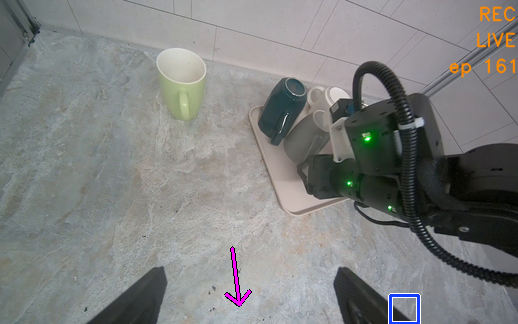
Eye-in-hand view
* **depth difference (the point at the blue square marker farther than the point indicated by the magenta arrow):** 7.6 cm
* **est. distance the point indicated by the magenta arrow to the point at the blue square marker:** 34.2 cm
